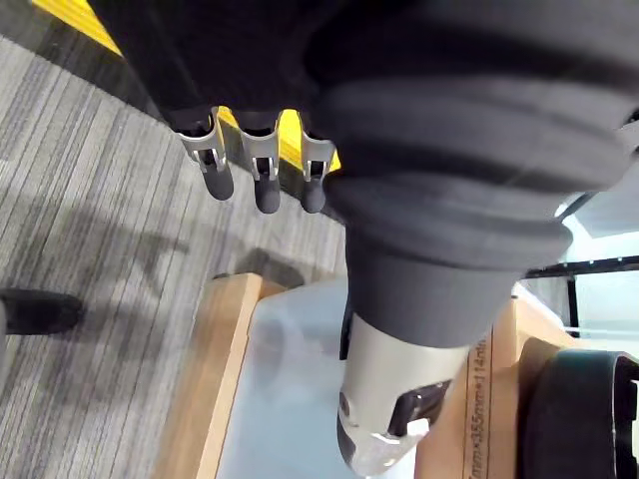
How far away from the viewer does the spot at (573, 392) sit, in cm?
Answer:
Approximately 15.9 centimetres.
the spot at (219, 239) or the spot at (392, 341) nearer to camera
Answer:
It looks like the spot at (392, 341) is nearer.
distance from camera to the spot at (352, 421), in cm?
Answer:
It's about 10.9 centimetres away.
Between the spot at (335, 253) and the spot at (60, 175), which is at greater depth?
Answer:
The spot at (335, 253) is farther.
From this vantage point, how far off is the spot at (32, 342), in cm?
Answer:
44.2 centimetres or so.
Estimate the distance that separates the spot at (335, 253) and the spot at (219, 239). (in cm)
Answer:
It's about 32.3 centimetres.
